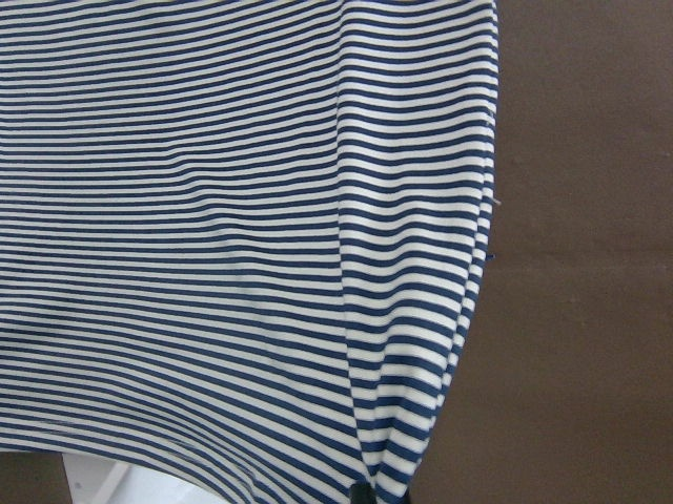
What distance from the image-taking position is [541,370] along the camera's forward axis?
289mm

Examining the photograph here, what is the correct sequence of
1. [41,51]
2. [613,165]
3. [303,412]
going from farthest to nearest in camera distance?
[41,51] → [613,165] → [303,412]

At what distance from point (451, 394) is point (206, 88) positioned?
236 mm

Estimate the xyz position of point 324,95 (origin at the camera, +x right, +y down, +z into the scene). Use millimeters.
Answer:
(-7, -81, 252)

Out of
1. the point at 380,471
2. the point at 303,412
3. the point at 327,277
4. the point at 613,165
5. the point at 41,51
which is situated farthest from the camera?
the point at 41,51

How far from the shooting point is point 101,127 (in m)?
0.287

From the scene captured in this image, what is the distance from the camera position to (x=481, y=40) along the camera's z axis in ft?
0.719

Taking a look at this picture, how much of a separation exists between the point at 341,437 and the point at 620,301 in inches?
7.20

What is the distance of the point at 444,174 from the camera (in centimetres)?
20.7

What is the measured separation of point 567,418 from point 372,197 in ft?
0.623

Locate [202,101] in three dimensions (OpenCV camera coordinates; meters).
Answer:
(-0.077, -0.085, 0.276)

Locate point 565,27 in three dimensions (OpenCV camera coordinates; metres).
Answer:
(0.119, -0.117, 0.255)

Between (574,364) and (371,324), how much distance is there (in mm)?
160

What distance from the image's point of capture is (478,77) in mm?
215

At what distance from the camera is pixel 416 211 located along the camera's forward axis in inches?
7.99

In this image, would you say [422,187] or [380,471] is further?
[422,187]

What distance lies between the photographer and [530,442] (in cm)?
29.9

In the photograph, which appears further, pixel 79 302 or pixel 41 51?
pixel 41 51

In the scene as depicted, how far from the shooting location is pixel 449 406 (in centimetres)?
30.8

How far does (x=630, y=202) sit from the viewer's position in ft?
0.856

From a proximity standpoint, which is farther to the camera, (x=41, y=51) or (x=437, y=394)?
(x=41, y=51)

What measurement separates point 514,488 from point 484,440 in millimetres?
37
